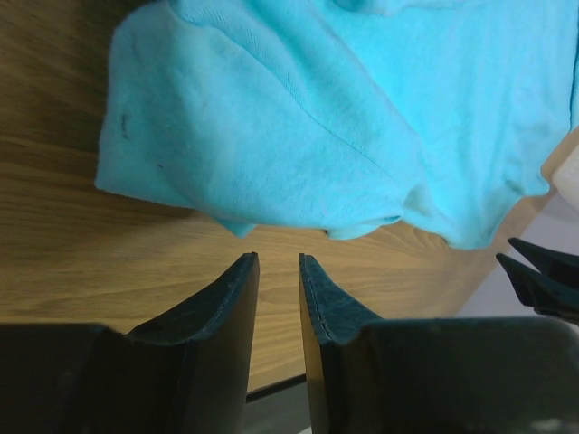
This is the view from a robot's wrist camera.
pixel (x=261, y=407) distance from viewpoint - 32.6 cm
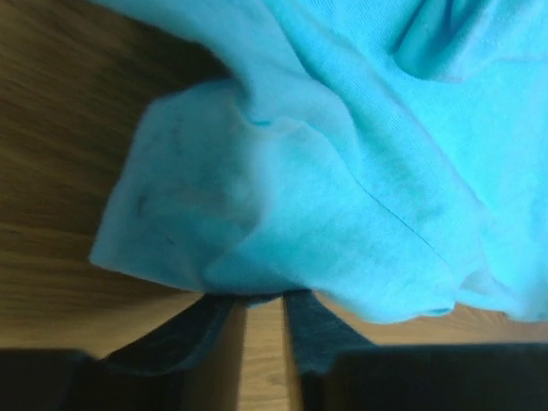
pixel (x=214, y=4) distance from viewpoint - 8.7 cm
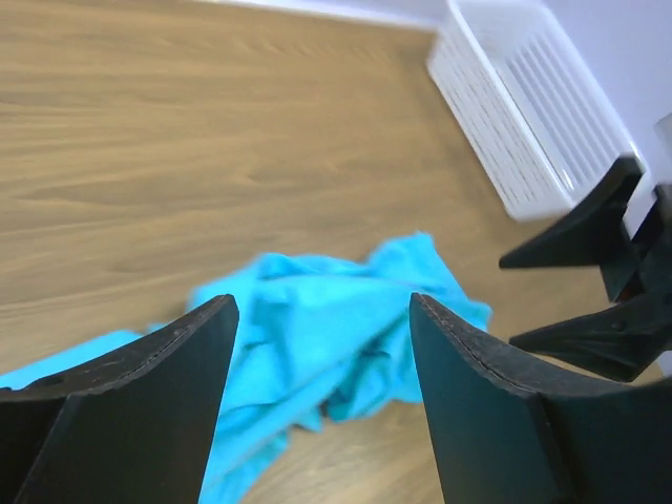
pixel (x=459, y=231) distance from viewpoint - 53.0 cm
